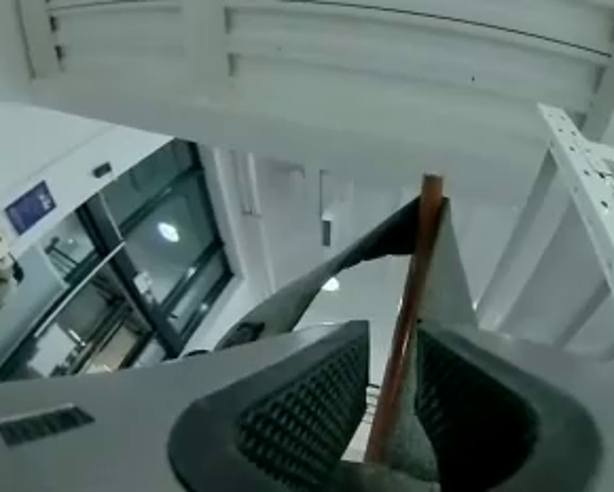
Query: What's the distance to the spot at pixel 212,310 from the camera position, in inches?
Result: 224.8 inches.
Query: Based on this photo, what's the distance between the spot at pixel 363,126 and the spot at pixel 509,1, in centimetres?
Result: 79.1 centimetres or so.
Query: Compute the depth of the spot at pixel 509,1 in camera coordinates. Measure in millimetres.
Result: Around 809 millimetres.
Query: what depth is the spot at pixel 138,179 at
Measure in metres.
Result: Roughly 4.126 metres.
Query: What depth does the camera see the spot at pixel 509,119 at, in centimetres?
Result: Estimated at 114.1 centimetres.
